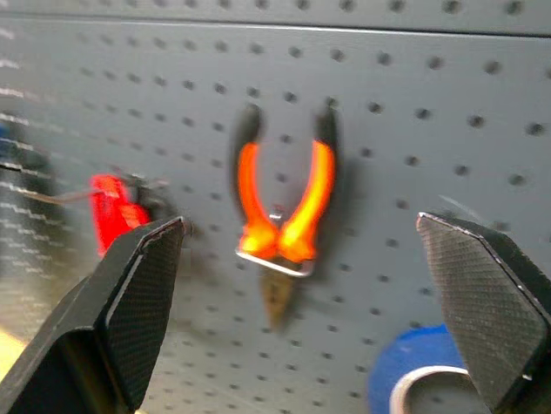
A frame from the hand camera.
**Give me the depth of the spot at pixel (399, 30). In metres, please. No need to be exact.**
The photo places the spot at pixel (399, 30) at a depth of 0.17 m.

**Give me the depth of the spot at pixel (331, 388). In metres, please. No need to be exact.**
The photo places the spot at pixel (331, 388) at a depth of 0.26 m.

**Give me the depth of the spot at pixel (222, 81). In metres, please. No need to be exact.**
The photo places the spot at pixel (222, 81) at a depth of 0.22 m.

